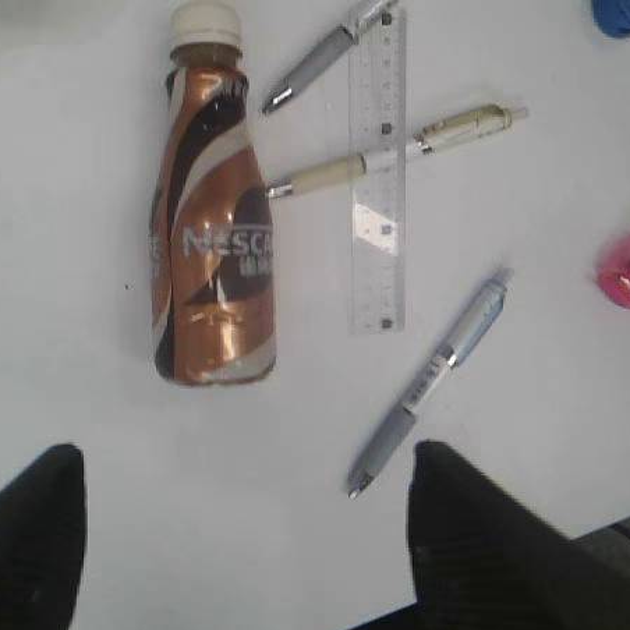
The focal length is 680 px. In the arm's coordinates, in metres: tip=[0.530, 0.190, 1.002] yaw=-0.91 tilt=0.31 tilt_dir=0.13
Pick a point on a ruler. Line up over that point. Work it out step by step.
Ruler: at (379, 55)
Going straight down, the gripper lands at: (178, 343)
Offset right in the picture: about 0.104 m
Offset up in the picture: about 0.138 m
Picture right, in the arm's axes = (cos(yaw), sin(yaw)) = (cos(-0.91), sin(-0.91)) = (0.614, -0.790)
Picture up, in the arm's axes = (-sin(yaw), cos(yaw)) = (0.790, 0.614)
Move = offset right * picture right + offset up * picture up = 0.104 * (0.614, -0.790) + 0.138 * (0.790, 0.614) = (0.173, 0.003) m
Target = tip + move = (0.530, 0.190) + (0.173, 0.003) = (0.703, 0.193) m
Distance to move = sqrt(0.173^2 + 0.003^2) = 0.173 m
Lined up before the move (within 0.02 m)? 0.173 >= 0.02, so no
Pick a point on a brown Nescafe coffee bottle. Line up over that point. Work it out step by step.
Brown Nescafe coffee bottle: at (212, 223)
Going straight down, the gripper lands at: (178, 343)
Offset right in the picture: about 0.014 m
Offset up in the picture: about 0.052 m
Picture right, in the arm's axes = (cos(yaw), sin(yaw)) = (cos(-0.91), sin(-0.91)) = (0.614, -0.790)
Picture up, in the arm's axes = (-sin(yaw), cos(yaw)) = (0.790, 0.614)
Move = offset right * picture right + offset up * picture up = 0.014 * (0.614, -0.790) + 0.052 * (0.790, 0.614) = (0.050, 0.021) m
Target = tip + move = (0.530, 0.190) + (0.050, 0.021) = (0.580, 0.211) m
Distance to move = sqrt(0.050^2 + 0.021^2) = 0.054 m
Lined up before the move (within 0.02 m)? 0.054 >= 0.02, so no
